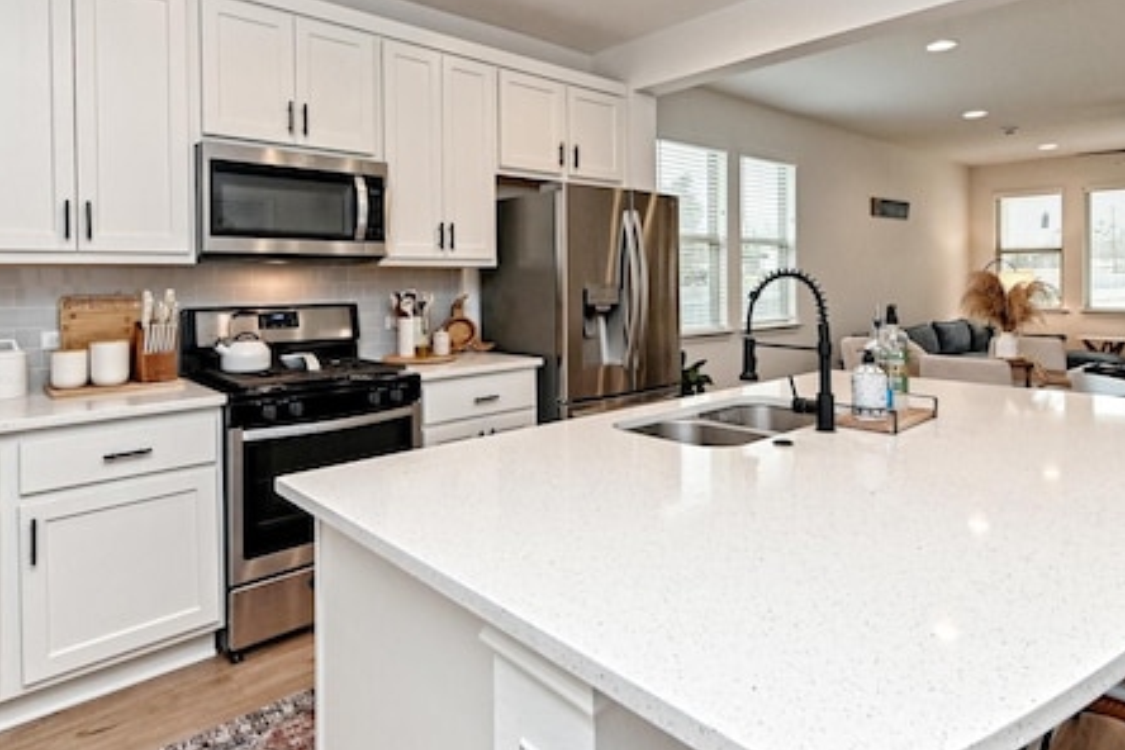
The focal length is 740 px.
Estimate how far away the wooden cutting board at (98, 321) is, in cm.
269.9
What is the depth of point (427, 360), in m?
3.406
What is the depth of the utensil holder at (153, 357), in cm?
269.6
